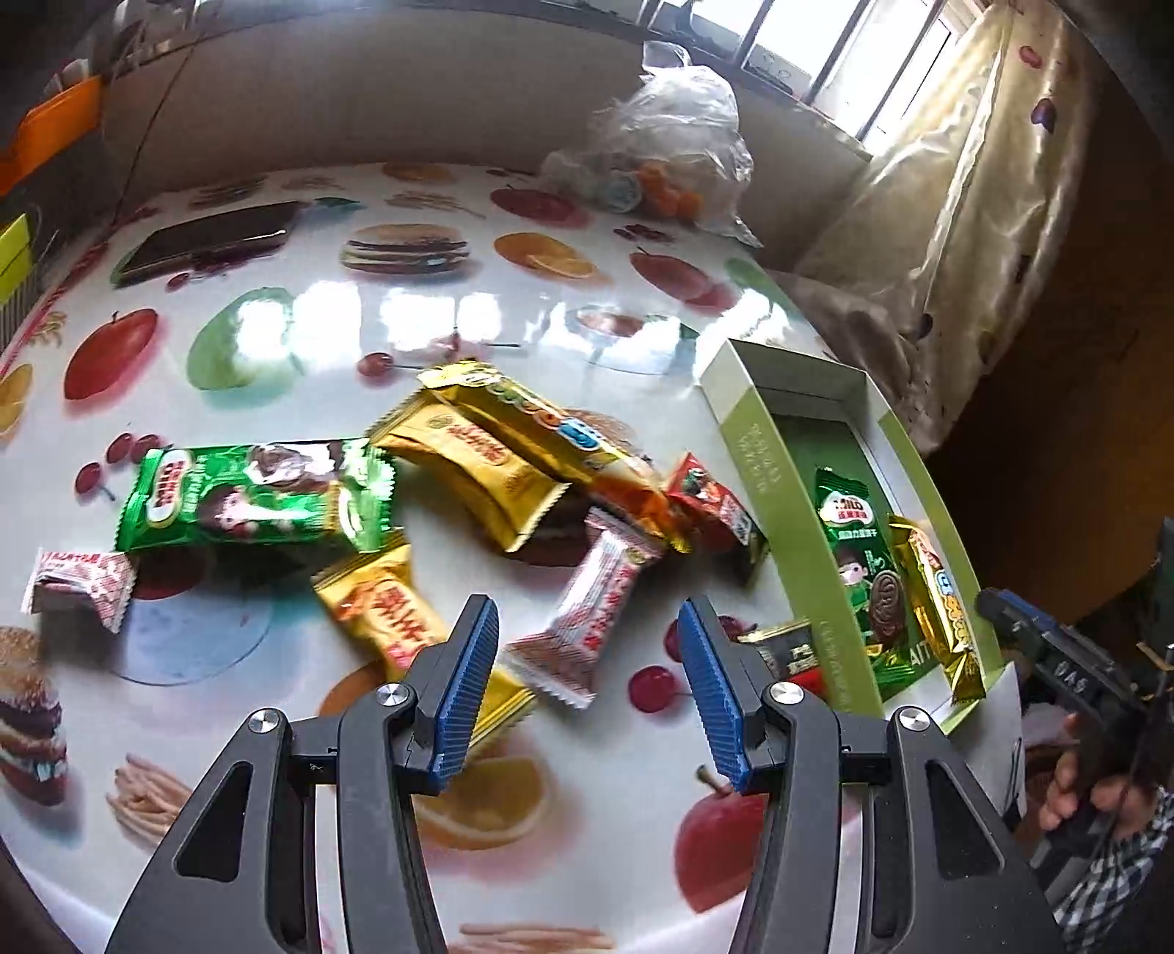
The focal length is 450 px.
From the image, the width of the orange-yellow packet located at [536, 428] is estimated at 2.5cm.
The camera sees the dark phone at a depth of 22.2cm.
